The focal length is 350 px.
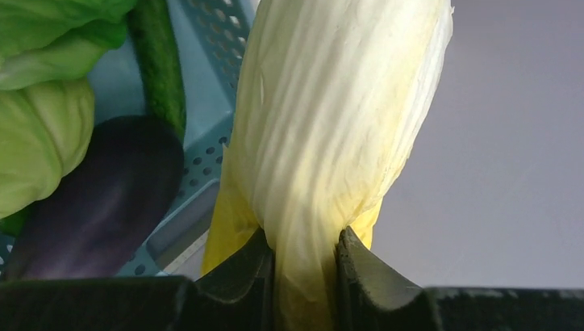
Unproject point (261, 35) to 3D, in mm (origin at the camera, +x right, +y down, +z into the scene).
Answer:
(-9, -39, 105)

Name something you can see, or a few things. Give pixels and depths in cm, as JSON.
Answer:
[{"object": "aubergine", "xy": [94, 211], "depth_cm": 21.1}, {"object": "cucumber", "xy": [158, 49], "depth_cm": 23.7}, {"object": "long cabbage", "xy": [344, 90], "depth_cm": 9.9}]

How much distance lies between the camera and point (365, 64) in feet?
0.323

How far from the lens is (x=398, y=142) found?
0.362 ft

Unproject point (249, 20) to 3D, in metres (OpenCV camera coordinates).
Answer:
(-0.029, -0.098, 0.240)

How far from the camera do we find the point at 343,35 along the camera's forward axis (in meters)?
0.097

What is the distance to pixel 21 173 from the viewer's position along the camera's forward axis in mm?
162

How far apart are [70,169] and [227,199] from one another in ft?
0.383

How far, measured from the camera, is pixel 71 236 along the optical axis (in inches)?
8.06

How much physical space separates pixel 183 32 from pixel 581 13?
15.79 inches

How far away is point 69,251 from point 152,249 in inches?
3.18

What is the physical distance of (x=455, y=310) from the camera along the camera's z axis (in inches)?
1.28

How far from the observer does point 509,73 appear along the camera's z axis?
0.323 meters

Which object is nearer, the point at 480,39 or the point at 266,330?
the point at 266,330

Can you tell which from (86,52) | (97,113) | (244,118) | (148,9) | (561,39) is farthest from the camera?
(561,39)

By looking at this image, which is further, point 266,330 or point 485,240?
point 485,240

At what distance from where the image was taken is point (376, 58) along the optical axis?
99mm

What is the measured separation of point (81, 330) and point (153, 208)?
0.222 m
